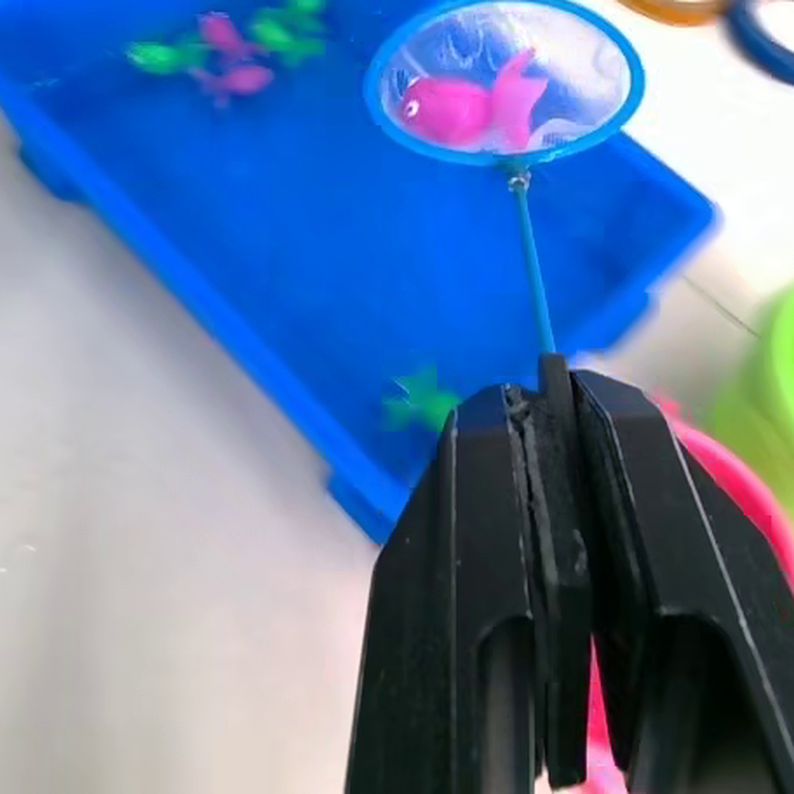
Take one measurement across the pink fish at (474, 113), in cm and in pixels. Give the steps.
True size ≈ 3.7 cm
Endpoints: (410, 130), (540, 96)
Size in pixels = √((540 - 410)² + (130 - 96)²) = 134 px
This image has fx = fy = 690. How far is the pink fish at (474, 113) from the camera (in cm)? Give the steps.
Distance = focal length · true size / size in pixels = 690 · 3.7 / 134 = 19.1 cm
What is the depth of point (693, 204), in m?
0.30
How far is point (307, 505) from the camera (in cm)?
29.1
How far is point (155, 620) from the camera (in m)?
0.27
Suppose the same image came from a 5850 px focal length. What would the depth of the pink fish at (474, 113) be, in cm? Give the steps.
Distance = focal length · true size / size in pixels = 5850 · 3.7 / 134 = 161.5 cm
